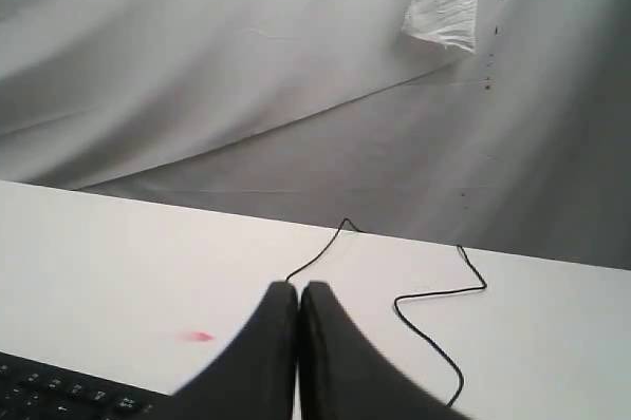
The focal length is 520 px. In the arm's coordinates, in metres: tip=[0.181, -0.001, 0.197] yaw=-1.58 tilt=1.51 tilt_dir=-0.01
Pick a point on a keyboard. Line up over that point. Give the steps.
Keyboard: pixel (25, 412)
Spot straight below the gripper: below the image
Gap right in the image: about -0.175 m
Gap up in the image: about 0.174 m
Image right, in the arm's axes = (cos(yaw), sin(yaw)) = (cos(-1.58), sin(-1.58)) = (-0.009, -1.000)
Image up, in the arm's axes = (-sin(yaw), cos(yaw)) = (1.000, -0.009)
Move = gap right * image right + gap up * image up = -0.175 * (-0.009, -1.000) + 0.174 * (1.000, -0.009) = (0.176, 0.173) m
New position = tip + move = (0.181, -0.001) + (0.176, 0.173) = (0.357, 0.172) m
Length of the move = sqrt(0.176^2 + 0.173^2) = 0.247 m
Lined up to begin with (within 0.02 m)? 0.247 >= 0.02, so no
